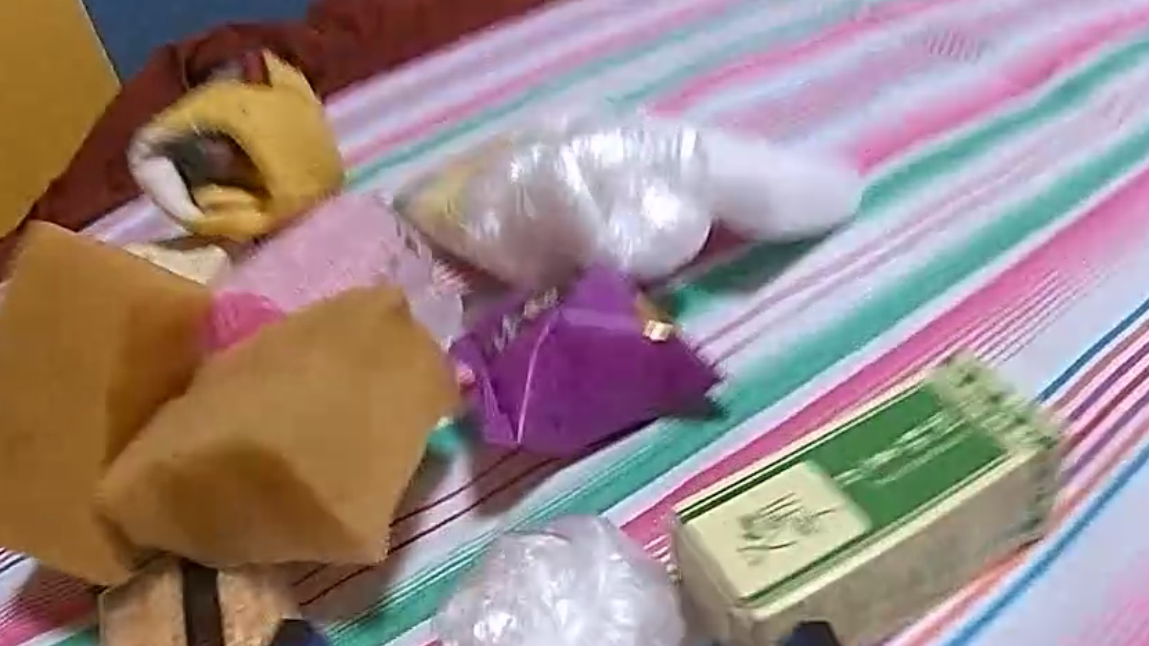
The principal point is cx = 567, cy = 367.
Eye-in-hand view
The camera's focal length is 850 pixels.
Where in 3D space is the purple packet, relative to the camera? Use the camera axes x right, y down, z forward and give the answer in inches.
(0.2, -0.3, 7.6)
